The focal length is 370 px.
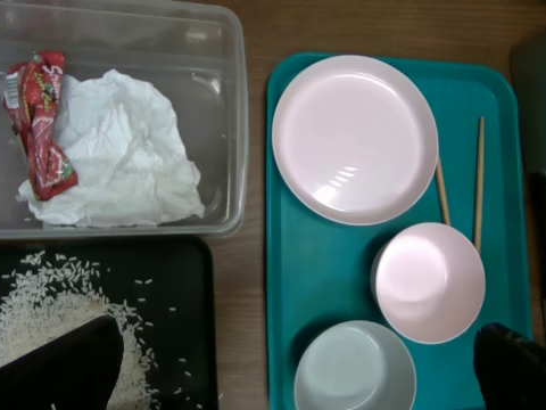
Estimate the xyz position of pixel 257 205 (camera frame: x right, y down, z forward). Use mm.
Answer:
(-16, 1, 397)

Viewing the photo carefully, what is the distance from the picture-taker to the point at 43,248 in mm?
367

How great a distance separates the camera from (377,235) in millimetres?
406

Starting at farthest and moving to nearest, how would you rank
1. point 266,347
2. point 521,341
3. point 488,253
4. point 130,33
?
point 488,253 → point 266,347 → point 130,33 → point 521,341

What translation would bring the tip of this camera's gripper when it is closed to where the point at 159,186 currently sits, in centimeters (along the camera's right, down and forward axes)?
(-11.3, -5.2, 26.5)

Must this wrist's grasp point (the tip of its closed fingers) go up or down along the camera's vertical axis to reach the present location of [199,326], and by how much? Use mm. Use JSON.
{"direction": "down", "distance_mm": 87}

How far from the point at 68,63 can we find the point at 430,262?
43.2 cm

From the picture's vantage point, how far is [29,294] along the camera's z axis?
362 millimetres

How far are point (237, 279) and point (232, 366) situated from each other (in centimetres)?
8.7

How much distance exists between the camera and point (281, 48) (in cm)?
41.7

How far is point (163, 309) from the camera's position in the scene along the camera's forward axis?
0.374m

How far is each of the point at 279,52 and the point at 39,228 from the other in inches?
11.89

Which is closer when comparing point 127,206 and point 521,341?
point 521,341

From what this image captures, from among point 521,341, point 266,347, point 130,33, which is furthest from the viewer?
point 266,347

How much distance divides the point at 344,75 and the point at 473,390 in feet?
1.260

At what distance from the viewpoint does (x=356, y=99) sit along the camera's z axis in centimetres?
41.2

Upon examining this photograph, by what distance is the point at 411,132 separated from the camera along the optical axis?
16.34 inches

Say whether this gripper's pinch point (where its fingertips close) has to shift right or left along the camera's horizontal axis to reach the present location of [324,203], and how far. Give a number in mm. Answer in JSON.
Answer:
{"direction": "right", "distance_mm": 50}

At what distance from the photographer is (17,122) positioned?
1.106ft

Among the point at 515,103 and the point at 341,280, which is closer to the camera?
the point at 341,280

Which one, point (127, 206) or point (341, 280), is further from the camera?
point (341, 280)

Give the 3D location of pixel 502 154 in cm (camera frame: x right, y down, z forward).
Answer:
(28.2, -6.2, 43.3)

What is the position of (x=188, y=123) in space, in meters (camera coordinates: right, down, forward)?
(-0.087, -0.085, 0.393)

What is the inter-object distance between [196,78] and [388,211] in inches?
9.88

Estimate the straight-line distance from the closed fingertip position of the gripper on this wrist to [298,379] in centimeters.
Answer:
30.8

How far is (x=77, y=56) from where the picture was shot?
1.259 feet

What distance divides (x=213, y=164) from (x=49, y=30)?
19.3 centimetres
